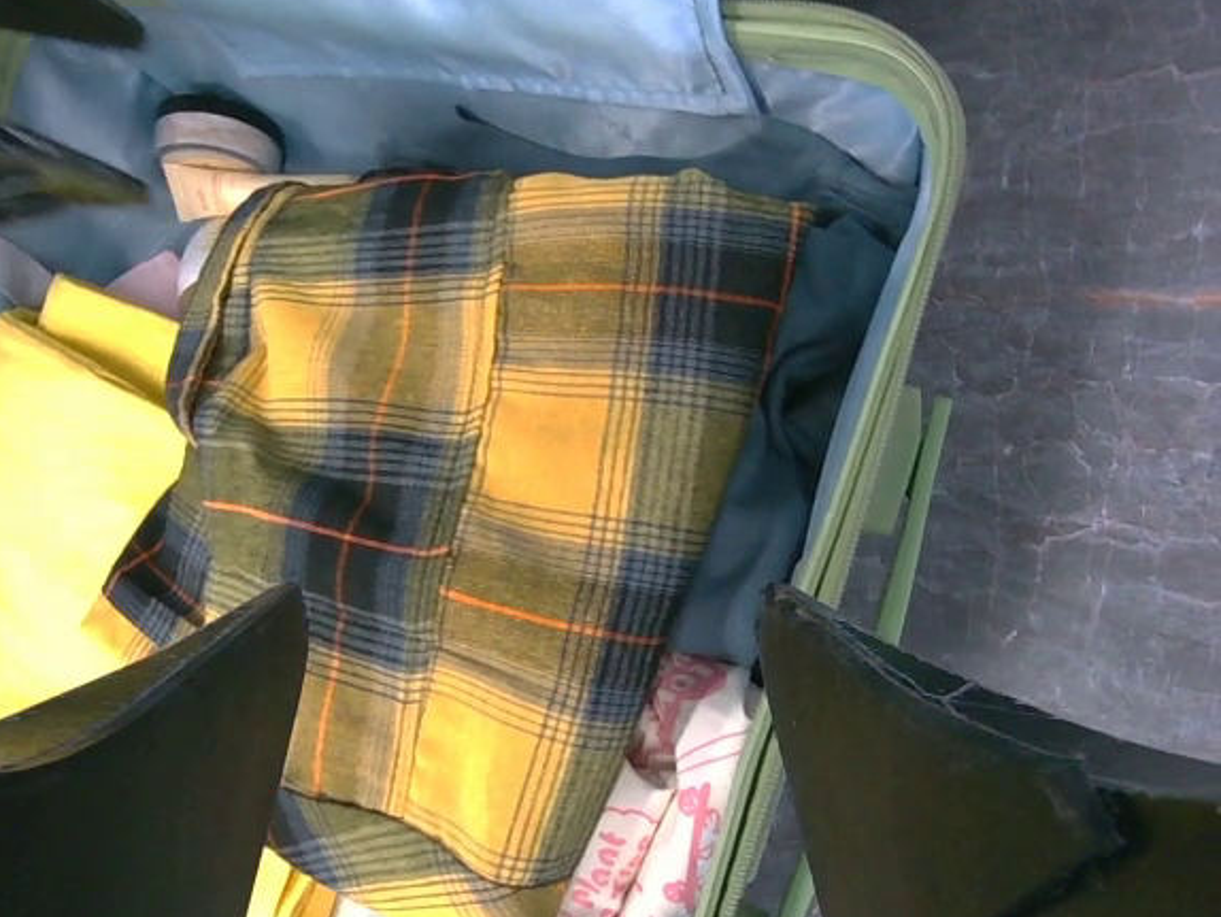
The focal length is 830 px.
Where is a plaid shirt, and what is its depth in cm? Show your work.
Pixel: (462, 398)
Endpoints: (290, 860), (537, 177)
Span in pixels = √((537 − 290)² + (860 − 177)²) = 726 px
Physical span ≈ 23.6 cm
Depth = focal length × physical span ÷ span in pixels = 830 × 23.6 ÷ 726 = 27.0 cm
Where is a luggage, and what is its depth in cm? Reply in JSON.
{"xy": [358, 73], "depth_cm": 34.6}
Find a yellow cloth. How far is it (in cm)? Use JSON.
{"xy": [75, 441], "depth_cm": 37.7}
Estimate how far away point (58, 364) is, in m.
0.374
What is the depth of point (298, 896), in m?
0.328
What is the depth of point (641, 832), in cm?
26.5
